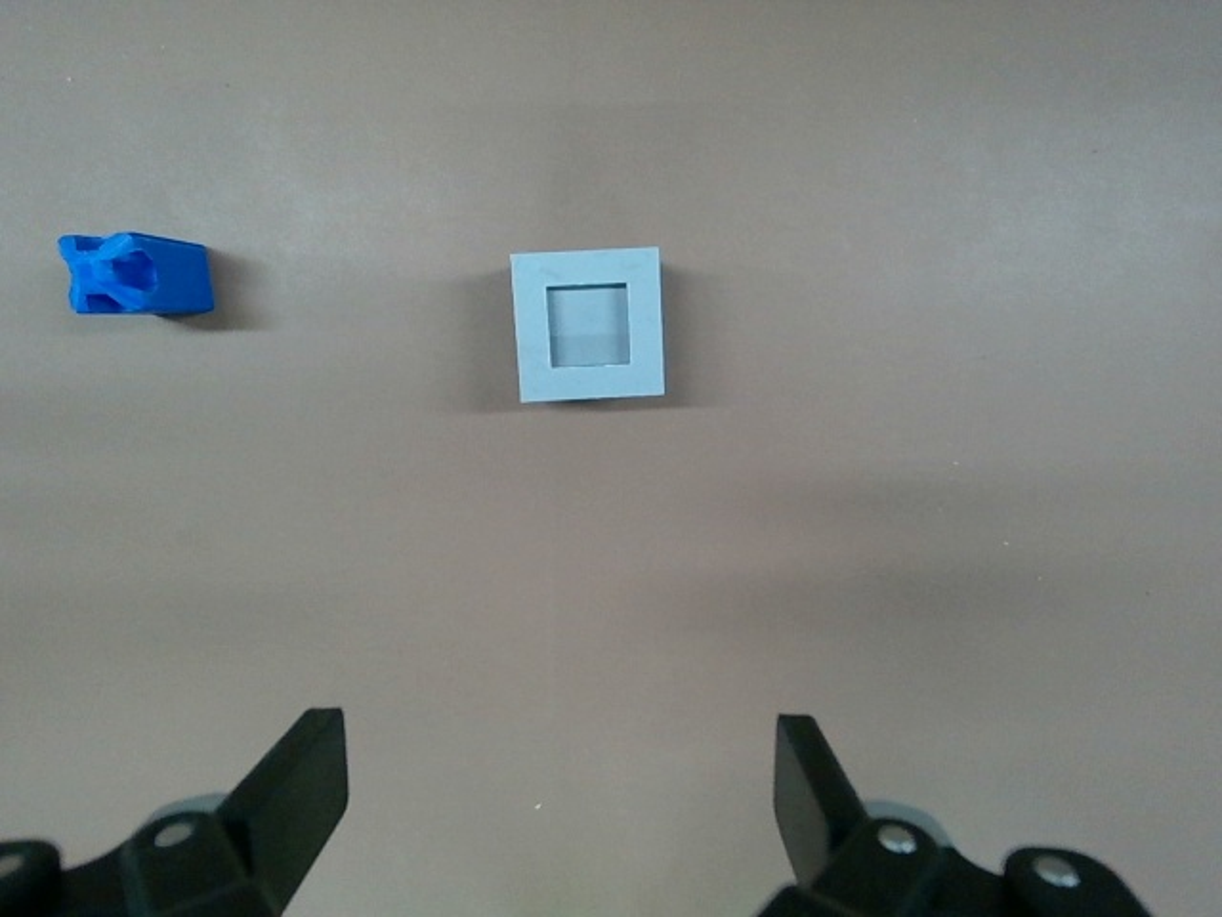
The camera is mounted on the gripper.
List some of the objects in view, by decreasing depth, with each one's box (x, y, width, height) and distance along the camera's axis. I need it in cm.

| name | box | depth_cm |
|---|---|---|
| blue plastic block | [510, 248, 154, 155] | 46.1 |
| blue plastic block | [59, 233, 155, 82] | 44.6 |

